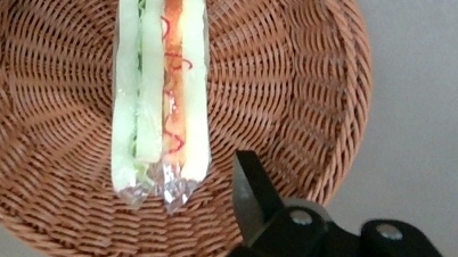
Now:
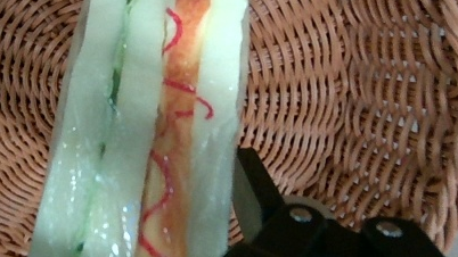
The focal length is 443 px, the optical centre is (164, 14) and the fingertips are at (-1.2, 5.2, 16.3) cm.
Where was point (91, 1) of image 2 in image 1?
[120, 20]
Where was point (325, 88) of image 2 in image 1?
[277, 49]
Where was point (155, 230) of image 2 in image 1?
[170, 124]
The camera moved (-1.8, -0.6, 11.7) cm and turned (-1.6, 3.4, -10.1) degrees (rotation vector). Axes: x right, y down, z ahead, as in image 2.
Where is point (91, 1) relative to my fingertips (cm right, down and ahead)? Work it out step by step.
Match in image 1: (120, 20)
Lens distortion: small
Corrected for the turn = (120, 20) rotated by (1.6, -3.4, 10.1) degrees = (94, -3)
Parallax in y = -3 - 1 = -4 px, too small to triangulate
Depth by eye ≈ 14.6 cm
Right of the camera = (x - centre x) * depth / focal length = (91 - 164) * 14.6 / 443 = -2.4 cm
Down from the camera = (y - centre y) * depth / focal length = (1 - 14) * 14.6 / 443 = -0.4 cm
From the fingertips = (right, down, depth) - fingertips = (-2.4, -0.4, 14.6) - (-1.2, 5.2, 16.3) = (-1.2, -5.6, -1.7) cm
Between the fingers? no
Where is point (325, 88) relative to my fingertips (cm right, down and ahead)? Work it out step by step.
Match in image 1: (277, 49)
Lens distortion: small
Corrected for the turn = (277, 49) rotated by (1.6, -3.4, 10.1) degrees = (243, 53)
Parallax in x = 243 - 325 = -82 px
Pixels from centre = 243 - 164 = 79 px
Depth = (focal length * move right - pixels from centre * move ahead) / parallax = (443 * (-1.8) - 79 * 11.7) / (-82) = (-797.4 - 924.3) / (-82) = -1721.7 / (-82) = 21.0 cm
Right of the camera = (x - centre x) * depth / focal length = (325 - 164) * 21.0 / 443 = 7.6 cm
Down from the camera = (y - centre y) * depth / focal length = (88 - 14) * 21.0 / 443 = 3.5 cm
From the fingertips = (right, down, depth) - fingertips = (7.6, 3.5, 21.0) - (-1.2, 5.2, 16.3) = (8.8, -1.7, 4.7) cm
Between the fingers? no
